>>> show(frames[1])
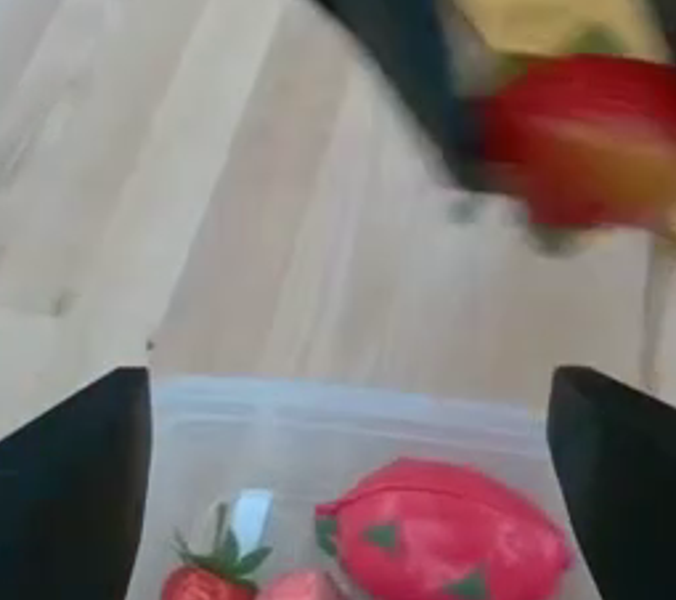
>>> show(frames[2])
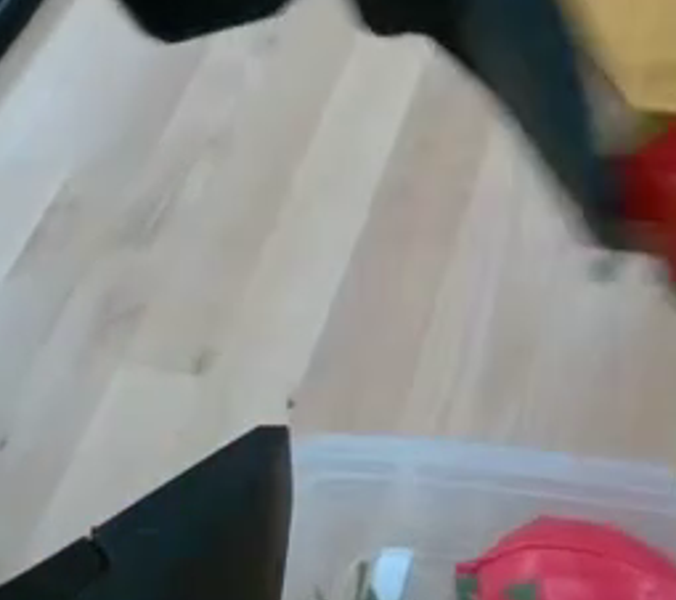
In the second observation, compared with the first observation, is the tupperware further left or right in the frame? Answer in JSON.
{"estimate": "right"}

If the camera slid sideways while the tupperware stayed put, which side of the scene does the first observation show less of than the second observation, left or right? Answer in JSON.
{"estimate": "left"}

